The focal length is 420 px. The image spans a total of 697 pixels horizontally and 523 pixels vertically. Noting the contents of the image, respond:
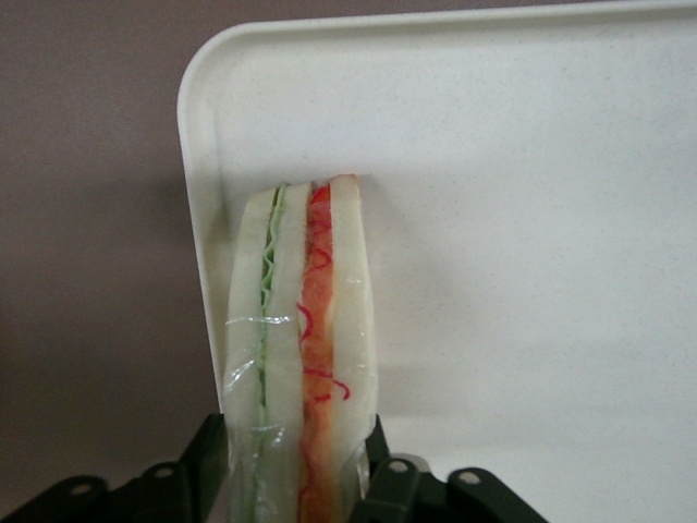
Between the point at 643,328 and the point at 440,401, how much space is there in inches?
3.83

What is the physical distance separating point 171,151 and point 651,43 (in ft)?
0.644

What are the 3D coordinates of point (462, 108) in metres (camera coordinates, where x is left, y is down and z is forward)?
(-0.045, -0.064, 0.169)

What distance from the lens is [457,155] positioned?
0.572ft

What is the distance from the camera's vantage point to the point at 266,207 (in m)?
0.162

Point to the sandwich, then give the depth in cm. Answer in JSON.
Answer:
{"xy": [300, 361], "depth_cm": 13.3}

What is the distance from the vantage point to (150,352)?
0.712 ft

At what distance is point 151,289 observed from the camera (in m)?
0.206

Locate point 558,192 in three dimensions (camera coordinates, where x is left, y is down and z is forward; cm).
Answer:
(-8.6, -3.1, 17.5)

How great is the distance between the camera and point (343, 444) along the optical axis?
127 mm

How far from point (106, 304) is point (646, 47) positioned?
260 mm

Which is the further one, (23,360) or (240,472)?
(23,360)

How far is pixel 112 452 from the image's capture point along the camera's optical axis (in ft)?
0.783

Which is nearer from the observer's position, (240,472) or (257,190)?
(240,472)

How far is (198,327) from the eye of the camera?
0.690 ft

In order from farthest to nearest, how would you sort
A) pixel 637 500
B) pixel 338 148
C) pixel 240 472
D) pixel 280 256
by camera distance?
pixel 637 500 > pixel 338 148 > pixel 280 256 > pixel 240 472

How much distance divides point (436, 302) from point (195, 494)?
122 mm

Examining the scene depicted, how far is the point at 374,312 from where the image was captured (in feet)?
0.648
